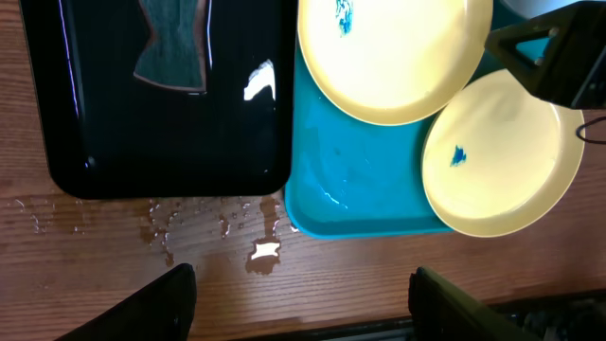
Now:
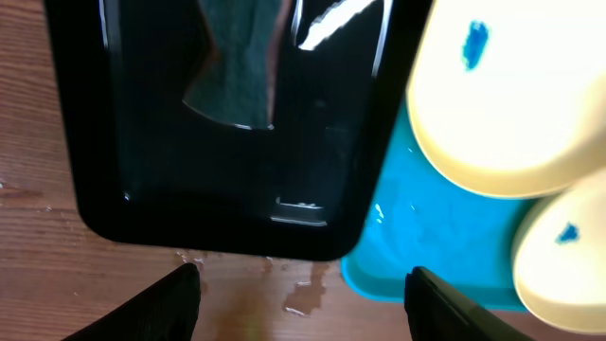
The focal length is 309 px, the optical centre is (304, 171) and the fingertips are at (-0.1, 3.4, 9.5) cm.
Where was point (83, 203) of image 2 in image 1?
[54, 166]
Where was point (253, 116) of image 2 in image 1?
[190, 78]
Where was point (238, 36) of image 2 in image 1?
[169, 16]
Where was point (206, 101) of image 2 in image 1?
[152, 70]
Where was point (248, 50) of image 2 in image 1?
[178, 27]
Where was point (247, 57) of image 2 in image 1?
[179, 32]
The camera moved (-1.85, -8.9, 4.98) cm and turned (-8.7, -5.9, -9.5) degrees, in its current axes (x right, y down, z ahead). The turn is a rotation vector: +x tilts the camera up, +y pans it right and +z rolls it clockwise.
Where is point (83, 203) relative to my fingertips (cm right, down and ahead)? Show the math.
Same point in image 1: (54, 166)
Lens distortion: small
With the camera's turn undone = (54, 166) rotated by (8.7, 5.9, 9.5) degrees = (105, 84)
Disparity in y = 84 − 203 = -119 px
Pixels from centre = 84 − 171 = -87 px
Depth = (focal length × move down − pixels from centre × move ahead) ÷ disparity = (309 × (-8.9) − (-87) × 4.98) ÷ (-119) = (-2750.1 − (-433.26)) ÷ (-119) = -2316.84 ÷ (-119) = 19.5 cm
Right of the camera ≈ -14.1 cm
Down from the camera ≈ 2.0 cm
From the fingertips = (right, down, depth) − fingertips = (-14.1, 2.0, 19.5) − (-0.1, 3.4, 9.5) = (-14.0, -1.4, 10.0) cm
Between the fingers? no
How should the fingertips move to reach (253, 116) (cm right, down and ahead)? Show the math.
Same point in image 1: (190, 78)
Lens distortion: small
With the camera's turn undone = (190, 78) rotated by (8.7, 5.9, 9.5) degrees = (240, 12)
Disparity in y = 12 − 116 = -104 px
Pixels from centre = 12 − 171 = -159 px
Depth = (focal length × move down − pixels from centre × move ahead) ÷ disparity = (309 × (-8.9) − (-159) × 4.98) ÷ (-104) = (-2750.1 − (-791.82)) ÷ (-104) = -1958.28 ÷ (-104) = 18.8 cm
Right of the camera = (x − centre x) × depth ÷ focal length = (253 − 304) × 18.8 ÷ 309 = -3.1 cm
Down from the camera = (y − centre y) × depth ÷ focal length = (116 − 171) × 18.8 ÷ 309 = -3.3 cm
From the fingertips = (right, down, depth) − fingertips = (-3.1, -3.3, 18.8) − (-0.1, 3.4, 9.5) = (-3.0, -6.7, 9.3) cm
Between the fingers? no
